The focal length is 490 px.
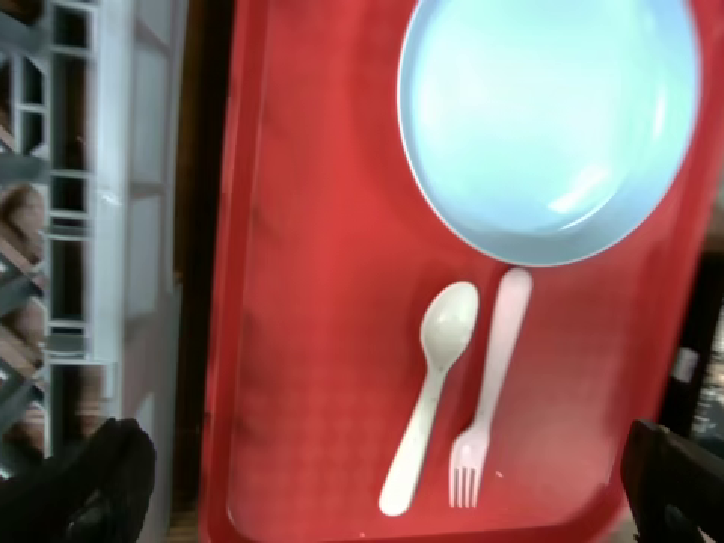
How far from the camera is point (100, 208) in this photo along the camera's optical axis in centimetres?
15.5

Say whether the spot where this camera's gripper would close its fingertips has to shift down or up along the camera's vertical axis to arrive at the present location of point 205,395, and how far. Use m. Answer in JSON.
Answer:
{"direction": "down", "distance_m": 0.034}

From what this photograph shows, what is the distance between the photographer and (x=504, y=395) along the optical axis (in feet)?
1.034

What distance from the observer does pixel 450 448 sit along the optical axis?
31.5 cm

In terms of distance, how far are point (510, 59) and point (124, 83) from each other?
0.201 metres

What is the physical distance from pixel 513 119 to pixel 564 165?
0.043 metres

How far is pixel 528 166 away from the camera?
280 mm

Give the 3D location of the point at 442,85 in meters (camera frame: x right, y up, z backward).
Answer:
(0.044, 0.100, -0.261)

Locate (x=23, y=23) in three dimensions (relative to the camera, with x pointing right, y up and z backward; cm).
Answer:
(-14.2, 10.4, -21.2)

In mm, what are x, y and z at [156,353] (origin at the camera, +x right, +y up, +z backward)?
(-93, -37, -226)

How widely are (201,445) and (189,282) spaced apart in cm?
9.4

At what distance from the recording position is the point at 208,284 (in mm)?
262

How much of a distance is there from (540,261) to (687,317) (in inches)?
4.97

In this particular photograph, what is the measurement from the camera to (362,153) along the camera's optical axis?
264mm

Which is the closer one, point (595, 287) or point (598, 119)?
point (598, 119)

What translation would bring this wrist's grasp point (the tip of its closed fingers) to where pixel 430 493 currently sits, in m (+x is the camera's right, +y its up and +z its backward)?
(0.041, -0.113, -0.224)

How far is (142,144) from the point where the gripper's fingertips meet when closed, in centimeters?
15.1

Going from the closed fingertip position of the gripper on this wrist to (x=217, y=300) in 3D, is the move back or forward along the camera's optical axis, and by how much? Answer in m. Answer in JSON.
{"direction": "forward", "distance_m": 0.163}

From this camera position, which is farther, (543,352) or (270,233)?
(543,352)

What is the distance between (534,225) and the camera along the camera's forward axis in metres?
0.287

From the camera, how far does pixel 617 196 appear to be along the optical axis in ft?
0.946

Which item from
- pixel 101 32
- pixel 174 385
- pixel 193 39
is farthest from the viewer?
pixel 174 385

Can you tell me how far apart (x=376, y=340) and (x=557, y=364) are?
0.127m

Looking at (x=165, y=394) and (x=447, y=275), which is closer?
(x=165, y=394)

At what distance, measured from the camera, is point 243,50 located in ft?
0.768

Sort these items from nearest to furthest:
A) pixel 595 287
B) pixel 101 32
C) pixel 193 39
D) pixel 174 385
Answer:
1. pixel 101 32
2. pixel 193 39
3. pixel 174 385
4. pixel 595 287

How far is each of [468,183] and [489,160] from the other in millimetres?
18
